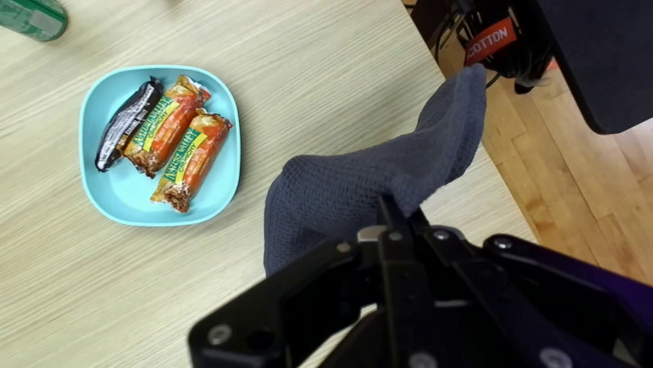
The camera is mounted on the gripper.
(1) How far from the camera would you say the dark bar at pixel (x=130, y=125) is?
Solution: Around 43.7 cm
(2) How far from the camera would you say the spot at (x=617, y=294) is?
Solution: Around 9.7 cm
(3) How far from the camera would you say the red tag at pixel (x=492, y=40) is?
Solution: Around 48.0 cm
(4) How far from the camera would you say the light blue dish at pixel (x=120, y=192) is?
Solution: Around 45.9 cm
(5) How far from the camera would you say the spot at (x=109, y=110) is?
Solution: Around 45.0 cm
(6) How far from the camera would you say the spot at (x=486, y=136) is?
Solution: Around 118.5 cm
